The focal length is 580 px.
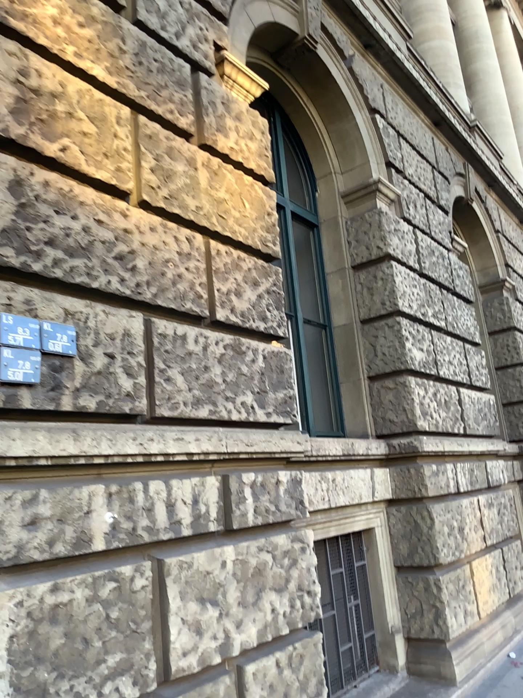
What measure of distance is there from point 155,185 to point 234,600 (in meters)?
1.96

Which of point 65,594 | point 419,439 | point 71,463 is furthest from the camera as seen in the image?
point 419,439

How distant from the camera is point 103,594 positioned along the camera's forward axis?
2.06 m

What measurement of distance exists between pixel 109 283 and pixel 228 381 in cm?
82

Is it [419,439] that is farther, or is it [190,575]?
[419,439]

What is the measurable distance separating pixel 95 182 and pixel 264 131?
1.56m

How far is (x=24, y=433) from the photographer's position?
1.97 metres

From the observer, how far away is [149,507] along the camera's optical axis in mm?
2324

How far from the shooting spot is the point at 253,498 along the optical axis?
285 cm

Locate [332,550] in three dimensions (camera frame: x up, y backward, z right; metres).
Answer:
(-1.53, -4.24, 0.53)

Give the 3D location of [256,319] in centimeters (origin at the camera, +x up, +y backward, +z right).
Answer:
(13, -323, -2)

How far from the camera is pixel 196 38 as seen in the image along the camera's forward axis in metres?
3.37

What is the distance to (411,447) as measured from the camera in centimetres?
471

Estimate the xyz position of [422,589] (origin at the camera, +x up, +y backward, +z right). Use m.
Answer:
(-1.90, -4.44, 1.24)

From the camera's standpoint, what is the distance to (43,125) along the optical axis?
7.62 feet

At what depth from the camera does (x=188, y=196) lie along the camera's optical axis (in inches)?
117

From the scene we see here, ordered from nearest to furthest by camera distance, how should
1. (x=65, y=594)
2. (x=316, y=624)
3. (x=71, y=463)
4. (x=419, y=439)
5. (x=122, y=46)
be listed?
(x=65, y=594), (x=71, y=463), (x=122, y=46), (x=316, y=624), (x=419, y=439)

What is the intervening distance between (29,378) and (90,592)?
0.77 m

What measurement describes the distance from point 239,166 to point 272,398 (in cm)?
138

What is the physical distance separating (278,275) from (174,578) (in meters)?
1.86

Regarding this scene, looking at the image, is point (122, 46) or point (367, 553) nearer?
point (122, 46)

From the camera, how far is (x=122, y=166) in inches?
104

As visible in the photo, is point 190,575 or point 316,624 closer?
point 190,575
